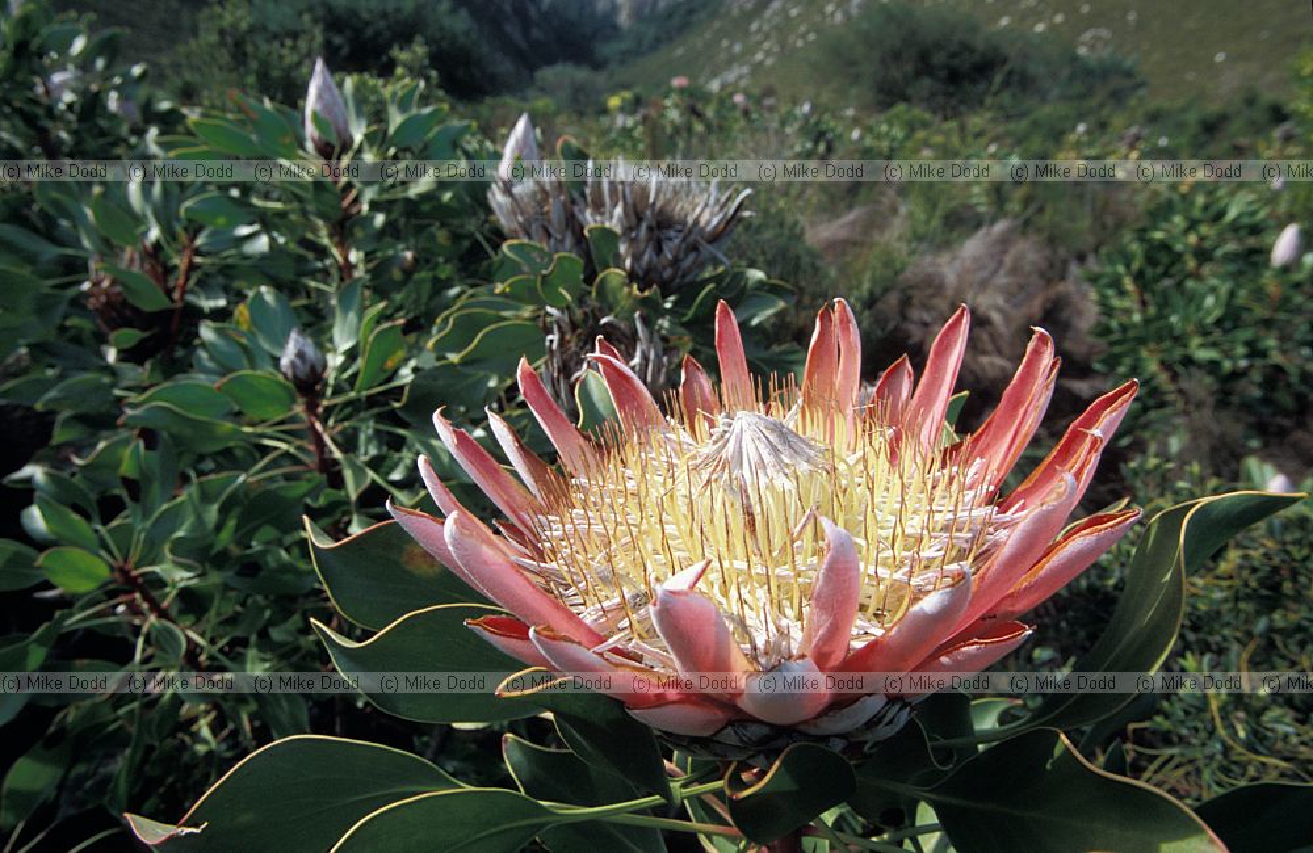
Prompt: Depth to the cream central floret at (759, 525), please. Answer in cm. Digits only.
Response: 24.6

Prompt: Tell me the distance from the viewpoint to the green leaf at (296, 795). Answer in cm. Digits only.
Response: 21.7

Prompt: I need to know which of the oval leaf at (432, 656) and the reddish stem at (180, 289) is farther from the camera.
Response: reddish stem

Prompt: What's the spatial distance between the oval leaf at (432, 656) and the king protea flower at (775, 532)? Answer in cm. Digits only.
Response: 9.9

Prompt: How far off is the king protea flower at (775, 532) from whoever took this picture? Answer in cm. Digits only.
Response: 25.7

